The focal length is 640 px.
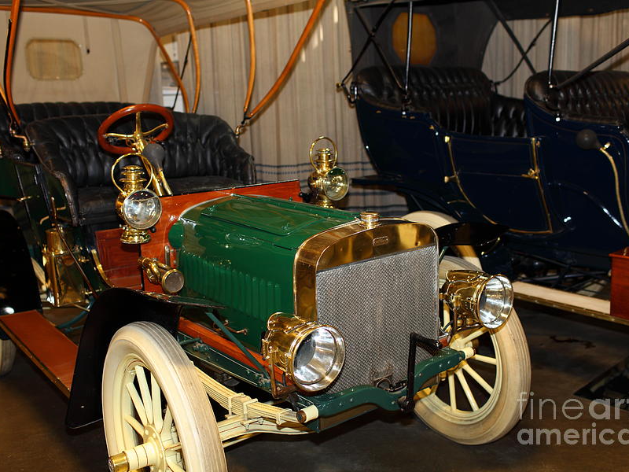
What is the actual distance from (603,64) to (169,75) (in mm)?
4138

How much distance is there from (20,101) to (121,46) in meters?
0.78

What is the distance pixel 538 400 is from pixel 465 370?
1.34ft

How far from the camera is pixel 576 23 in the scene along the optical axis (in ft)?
18.7

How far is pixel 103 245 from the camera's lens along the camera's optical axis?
2.98 m

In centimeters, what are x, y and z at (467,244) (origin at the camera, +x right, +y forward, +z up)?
(59, 246, -3)

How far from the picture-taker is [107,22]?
14.5 feet

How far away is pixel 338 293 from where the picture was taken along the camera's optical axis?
1.98 m

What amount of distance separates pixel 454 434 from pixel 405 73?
2467 millimetres

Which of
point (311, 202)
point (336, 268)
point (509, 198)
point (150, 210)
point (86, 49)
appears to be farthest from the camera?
point (86, 49)

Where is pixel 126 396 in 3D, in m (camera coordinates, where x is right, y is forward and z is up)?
(-0.65, 2.19, -0.55)

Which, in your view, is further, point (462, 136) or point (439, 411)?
point (462, 136)

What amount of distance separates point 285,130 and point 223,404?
131 inches

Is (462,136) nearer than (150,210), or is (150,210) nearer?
(150,210)

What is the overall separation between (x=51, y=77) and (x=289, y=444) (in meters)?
3.07

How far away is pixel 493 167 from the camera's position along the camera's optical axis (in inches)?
143

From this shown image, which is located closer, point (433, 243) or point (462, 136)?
point (433, 243)

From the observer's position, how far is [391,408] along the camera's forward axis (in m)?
2.03

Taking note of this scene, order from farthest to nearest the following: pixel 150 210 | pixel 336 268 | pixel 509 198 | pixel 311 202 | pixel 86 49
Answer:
1. pixel 86 49
2. pixel 509 198
3. pixel 311 202
4. pixel 150 210
5. pixel 336 268

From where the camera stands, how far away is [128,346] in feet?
6.66

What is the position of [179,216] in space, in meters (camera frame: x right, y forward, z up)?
(-0.55, 2.61, 0.08)

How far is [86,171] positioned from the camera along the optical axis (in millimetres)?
3719

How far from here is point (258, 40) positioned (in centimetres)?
503
